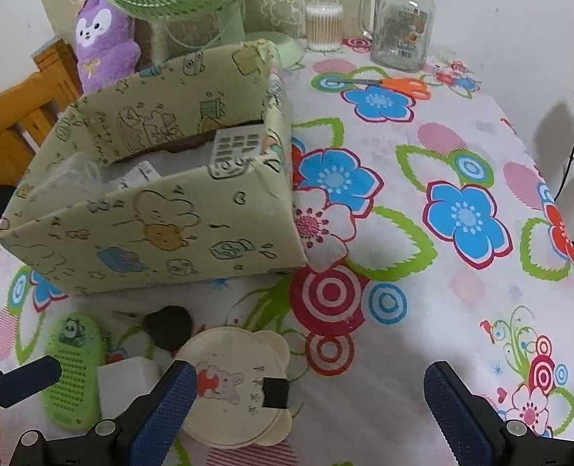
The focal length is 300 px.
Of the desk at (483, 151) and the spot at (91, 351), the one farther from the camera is the desk at (483, 151).
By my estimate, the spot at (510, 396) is 13.3 centimeters from the camera.
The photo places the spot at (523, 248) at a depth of 19.1 centimeters.
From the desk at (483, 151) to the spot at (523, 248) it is 11.7 centimeters.
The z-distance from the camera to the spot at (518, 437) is 4.8 centimeters.
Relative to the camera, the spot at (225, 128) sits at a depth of 25.3 centimeters.
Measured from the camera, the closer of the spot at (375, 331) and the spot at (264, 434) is the spot at (264, 434).
